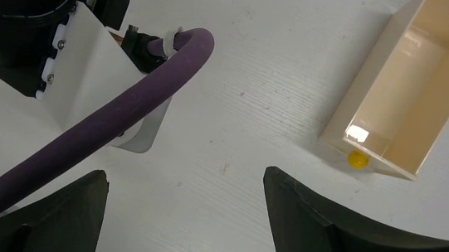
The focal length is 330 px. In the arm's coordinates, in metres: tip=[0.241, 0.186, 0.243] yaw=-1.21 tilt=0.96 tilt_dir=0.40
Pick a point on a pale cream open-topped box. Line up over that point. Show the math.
Pale cream open-topped box: pixel (394, 80)
Going straight down, the gripper lands at: (204, 166)
Gap right in the picture ≈ 0.209 m
Gap up in the picture ≈ 0.091 m
Picture right, in the arm's axes = (cos(yaw), sin(yaw)) = (cos(-1.21), sin(-1.21)) = (0.353, -0.936)
Picture up, in the arm's axes = (-sin(yaw), cos(yaw)) = (0.936, 0.353)
Move = gap right × picture right + gap up × picture up = 0.209 × (0.353, -0.936) + 0.091 × (0.936, 0.353) = (0.159, -0.164) m
Target = tip + move = (0.241, 0.186) + (0.159, -0.164) = (0.400, 0.022) m
Distance to move = √(0.159² + (-0.164)²) = 0.228 m
Lined up already (within 0.02 m)? 0.228 ≥ 0.02, so no
